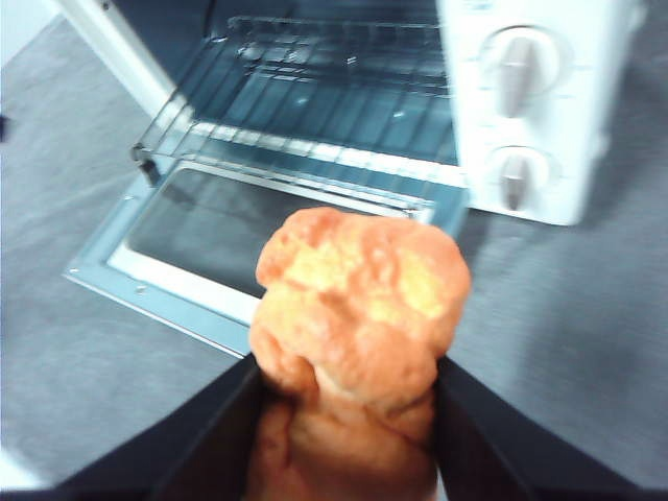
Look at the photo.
**Can you tell how far the open oven seen at <543, 116> is from the camera in centimeters? Leave out the unit.**
23.5

**Can you tell how far the surface at <587, 478> is from the camera in centimeters? Leave out the unit.**
6.8

**Can you tell how far the surface at <123, 203> is from the camera in centimeters? Leave out the unit.**
44.1

**Can you tell how far the surface at <616, 243> is from the camera in centimeters? Leave out the unit.**
31.5

**Can you tell how far the surface at <354, 25> is from the camera in centimeters? Leave out the unit.**
44.0

**Can you tell how far the surface at <404, 138> is from the camera in centimeters? Leave out the unit.**
40.1

**How far is the surface at <358, 236> located from the surface at <78, 80> in centimeters? Leave out the unit.**
68.2

